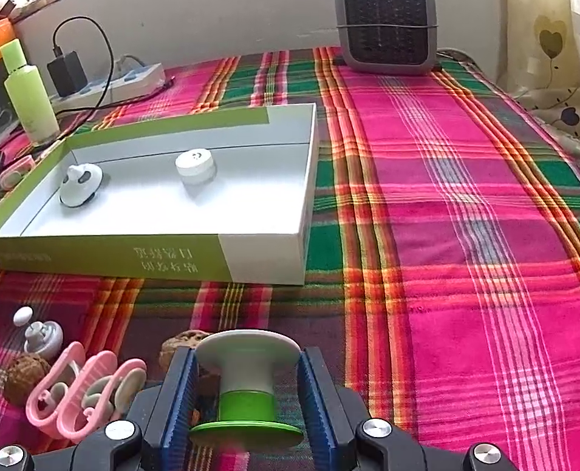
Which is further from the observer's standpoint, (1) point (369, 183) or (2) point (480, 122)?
(2) point (480, 122)

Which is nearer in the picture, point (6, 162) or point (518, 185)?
point (518, 185)

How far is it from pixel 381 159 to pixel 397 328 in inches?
5.75

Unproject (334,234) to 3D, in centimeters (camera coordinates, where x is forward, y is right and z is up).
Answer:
(21.6, 2.6, 0.1)

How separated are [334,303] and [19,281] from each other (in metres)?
0.217

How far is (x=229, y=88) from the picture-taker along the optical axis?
0.431 meters

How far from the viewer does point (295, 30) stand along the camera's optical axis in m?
0.589

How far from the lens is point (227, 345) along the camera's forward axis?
0.361ft

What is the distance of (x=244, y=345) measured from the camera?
0.363 feet

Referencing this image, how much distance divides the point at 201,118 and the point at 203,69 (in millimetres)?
287

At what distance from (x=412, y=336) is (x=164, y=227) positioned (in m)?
0.167

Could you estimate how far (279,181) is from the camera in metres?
0.260

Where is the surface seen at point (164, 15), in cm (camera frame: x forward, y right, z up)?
(56.6, -21.2, 40.5)

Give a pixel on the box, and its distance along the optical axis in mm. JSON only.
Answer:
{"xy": [149, 261], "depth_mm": 193}

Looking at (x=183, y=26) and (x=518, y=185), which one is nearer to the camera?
(x=518, y=185)

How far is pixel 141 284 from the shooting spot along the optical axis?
202 millimetres

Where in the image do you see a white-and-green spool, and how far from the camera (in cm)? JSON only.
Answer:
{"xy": [249, 386], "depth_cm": 10.4}

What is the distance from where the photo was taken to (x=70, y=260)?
20.3 centimetres

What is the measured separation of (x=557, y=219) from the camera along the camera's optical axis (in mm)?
206
